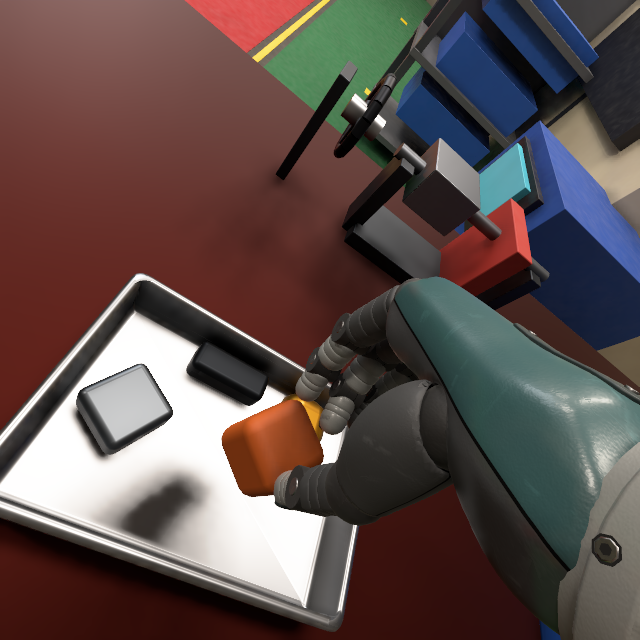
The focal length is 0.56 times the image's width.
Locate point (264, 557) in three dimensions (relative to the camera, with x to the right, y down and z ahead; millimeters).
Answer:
(-45, 192, 302)

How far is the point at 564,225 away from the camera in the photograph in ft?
3.57

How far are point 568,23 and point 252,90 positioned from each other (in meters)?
2.18

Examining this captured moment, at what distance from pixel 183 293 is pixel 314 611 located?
28.8 cm

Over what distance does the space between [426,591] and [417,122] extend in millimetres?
2584

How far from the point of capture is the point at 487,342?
94mm

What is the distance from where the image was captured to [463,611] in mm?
390

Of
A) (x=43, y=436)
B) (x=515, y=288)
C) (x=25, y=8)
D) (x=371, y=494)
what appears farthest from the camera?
(x=515, y=288)

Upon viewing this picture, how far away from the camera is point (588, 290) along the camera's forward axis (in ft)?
4.04

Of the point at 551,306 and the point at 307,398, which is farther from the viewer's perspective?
the point at 551,306

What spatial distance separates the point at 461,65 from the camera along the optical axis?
6.926 feet

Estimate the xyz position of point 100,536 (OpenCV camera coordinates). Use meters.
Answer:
(-0.128, 0.127, 0.218)

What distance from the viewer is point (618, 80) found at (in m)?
1.78

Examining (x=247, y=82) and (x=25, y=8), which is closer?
(x=25, y=8)

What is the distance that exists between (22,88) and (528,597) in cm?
53.2

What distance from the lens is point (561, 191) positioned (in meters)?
1.12

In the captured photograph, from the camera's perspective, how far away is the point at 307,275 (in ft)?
1.57

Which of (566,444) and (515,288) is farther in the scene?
(515,288)

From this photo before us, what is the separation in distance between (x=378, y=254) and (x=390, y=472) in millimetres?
479

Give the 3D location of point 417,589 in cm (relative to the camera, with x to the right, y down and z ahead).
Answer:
(9.7, 26.8, 37.2)

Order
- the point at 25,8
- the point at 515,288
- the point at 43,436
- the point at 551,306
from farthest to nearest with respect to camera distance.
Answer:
the point at 551,306 > the point at 515,288 > the point at 25,8 > the point at 43,436

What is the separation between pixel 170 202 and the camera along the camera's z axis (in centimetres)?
41.1

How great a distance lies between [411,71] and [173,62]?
4.24 meters
